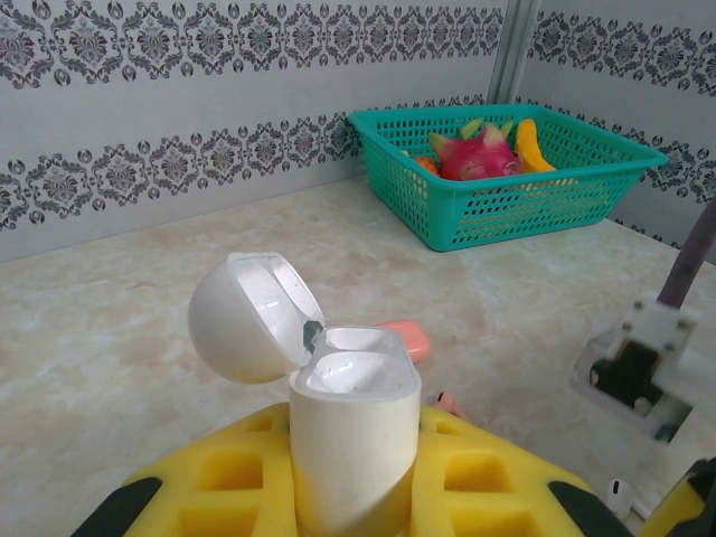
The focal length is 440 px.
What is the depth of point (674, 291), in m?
0.15
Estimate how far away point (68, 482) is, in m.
0.28
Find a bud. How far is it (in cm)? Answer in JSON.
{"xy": [618, 492], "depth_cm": 27.9}
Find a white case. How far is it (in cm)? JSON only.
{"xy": [352, 437], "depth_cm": 6.3}
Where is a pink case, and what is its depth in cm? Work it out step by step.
Location: (413, 337)
Edge pixels: (396, 321), (428, 356)
Size in the image = √((428 - 396)² + (356 - 321)²) = 47 px
Physical size ≈ 4.1 cm
Distance from the camera = focal length × physical size / size in the image = 440 × 4.1 / 47 = 38.4 cm
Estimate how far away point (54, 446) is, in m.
0.29
